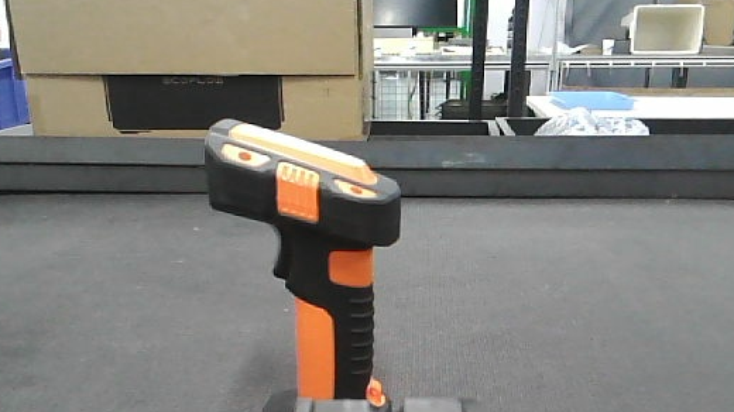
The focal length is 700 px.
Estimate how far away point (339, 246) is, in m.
0.346
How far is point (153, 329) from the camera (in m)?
0.573
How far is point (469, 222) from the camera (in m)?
0.861
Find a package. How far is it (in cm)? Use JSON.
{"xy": [126, 54], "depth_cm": 94.1}
